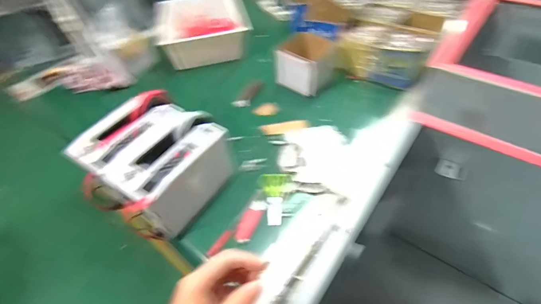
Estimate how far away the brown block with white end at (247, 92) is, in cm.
88.6
